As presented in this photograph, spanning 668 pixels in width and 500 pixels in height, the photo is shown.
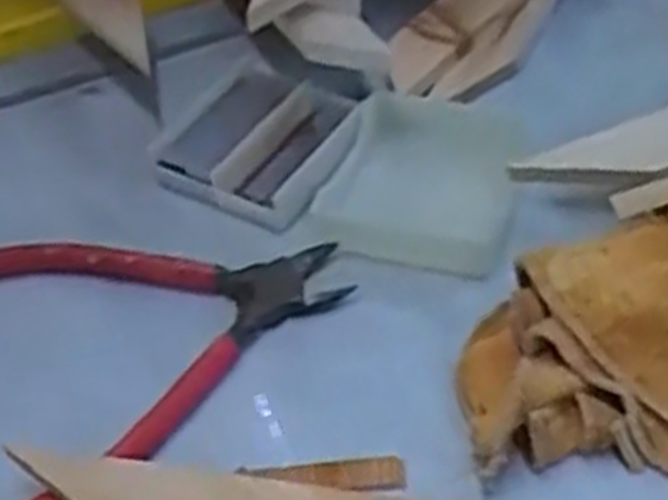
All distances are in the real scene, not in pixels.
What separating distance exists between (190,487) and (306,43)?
194mm

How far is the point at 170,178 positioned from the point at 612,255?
195 mm

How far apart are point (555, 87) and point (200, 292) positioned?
18.3 centimetres

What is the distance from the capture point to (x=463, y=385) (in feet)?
1.213

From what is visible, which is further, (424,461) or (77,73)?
(77,73)

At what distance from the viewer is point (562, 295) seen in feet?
1.178

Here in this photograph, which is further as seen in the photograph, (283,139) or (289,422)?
(283,139)

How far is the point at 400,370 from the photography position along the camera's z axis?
381 millimetres

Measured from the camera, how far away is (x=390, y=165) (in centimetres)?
45.3

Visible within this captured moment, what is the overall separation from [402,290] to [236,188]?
8.9 centimetres

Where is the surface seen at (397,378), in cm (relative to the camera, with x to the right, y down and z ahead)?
(2.2, 4.4, 37.9)

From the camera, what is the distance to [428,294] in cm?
40.6

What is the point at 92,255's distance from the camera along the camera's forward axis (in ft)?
1.419

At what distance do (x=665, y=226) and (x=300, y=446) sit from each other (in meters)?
0.141

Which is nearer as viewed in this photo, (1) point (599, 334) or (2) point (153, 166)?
(1) point (599, 334)

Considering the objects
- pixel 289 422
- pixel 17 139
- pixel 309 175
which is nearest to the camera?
pixel 289 422

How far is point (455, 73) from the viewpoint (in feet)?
1.576

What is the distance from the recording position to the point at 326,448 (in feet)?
1.199

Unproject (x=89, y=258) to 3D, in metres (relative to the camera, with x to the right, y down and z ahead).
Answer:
(-0.093, 0.003, 0.434)

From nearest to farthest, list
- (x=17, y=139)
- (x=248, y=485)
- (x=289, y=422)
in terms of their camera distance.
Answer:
(x=248, y=485) → (x=289, y=422) → (x=17, y=139)

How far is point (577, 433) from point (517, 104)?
0.177m

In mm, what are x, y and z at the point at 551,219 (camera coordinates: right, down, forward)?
(84, -12, 426)

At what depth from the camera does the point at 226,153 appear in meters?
0.461
